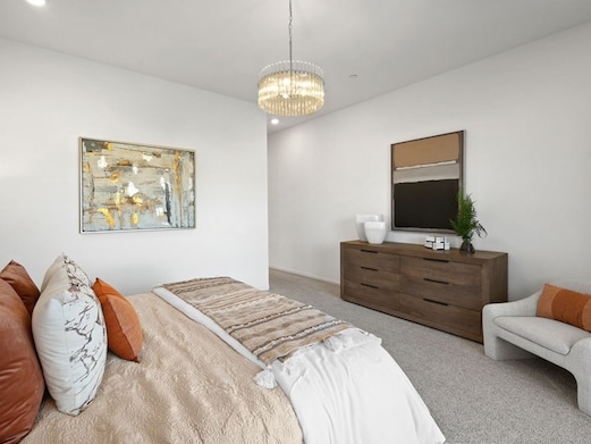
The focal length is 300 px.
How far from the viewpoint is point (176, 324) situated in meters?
1.70

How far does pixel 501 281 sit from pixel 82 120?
15.0ft

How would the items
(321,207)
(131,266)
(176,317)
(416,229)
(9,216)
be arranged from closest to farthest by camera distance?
(176,317)
(9,216)
(131,266)
(416,229)
(321,207)

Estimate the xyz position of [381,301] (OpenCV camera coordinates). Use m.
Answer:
(1.04, 0.97, 3.71)

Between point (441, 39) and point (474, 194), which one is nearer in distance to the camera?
point (441, 39)

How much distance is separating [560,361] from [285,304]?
6.02ft

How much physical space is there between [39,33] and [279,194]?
4.28m

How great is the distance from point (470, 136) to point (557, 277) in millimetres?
1643

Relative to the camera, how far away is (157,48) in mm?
2800

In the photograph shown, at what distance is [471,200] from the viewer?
3454mm

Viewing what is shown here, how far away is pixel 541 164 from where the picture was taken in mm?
2991

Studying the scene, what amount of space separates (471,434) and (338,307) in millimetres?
2174

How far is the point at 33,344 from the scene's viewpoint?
0.97 metres

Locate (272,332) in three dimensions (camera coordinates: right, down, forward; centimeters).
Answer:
(-12, 56, 150)

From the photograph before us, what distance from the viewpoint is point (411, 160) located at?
393 cm

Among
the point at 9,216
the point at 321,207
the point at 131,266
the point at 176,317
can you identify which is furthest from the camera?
the point at 321,207

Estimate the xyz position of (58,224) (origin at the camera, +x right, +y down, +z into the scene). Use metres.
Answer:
(-2.36, 0.02, 2.79)

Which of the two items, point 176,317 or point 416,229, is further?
point 416,229

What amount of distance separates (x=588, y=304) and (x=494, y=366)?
78 centimetres

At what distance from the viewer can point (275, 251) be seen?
6.31 m

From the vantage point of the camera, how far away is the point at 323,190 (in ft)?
17.0

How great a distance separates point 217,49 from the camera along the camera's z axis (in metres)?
2.87

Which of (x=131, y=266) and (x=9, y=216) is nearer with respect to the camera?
(x=9, y=216)
